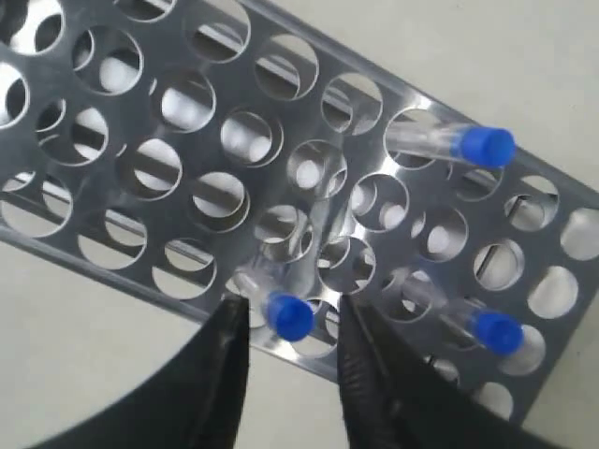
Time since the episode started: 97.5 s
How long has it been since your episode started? It has been 97.5 seconds since the episode started.
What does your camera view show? A shiny metal rack with rows of round holes lies on a pale surface, holding three clear tubes with blue caps, with the dark tips of your gripper at the bottom edge.
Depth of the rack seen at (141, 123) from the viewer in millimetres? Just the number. 151
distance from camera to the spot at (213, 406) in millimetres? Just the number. 71
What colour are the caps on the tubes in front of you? Bright blue
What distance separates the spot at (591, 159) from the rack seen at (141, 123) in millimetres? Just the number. 249
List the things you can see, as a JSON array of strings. ["metal rack with round holes", "three clear tubes with blue caps", "dark gripper fingers", "pale surface"]
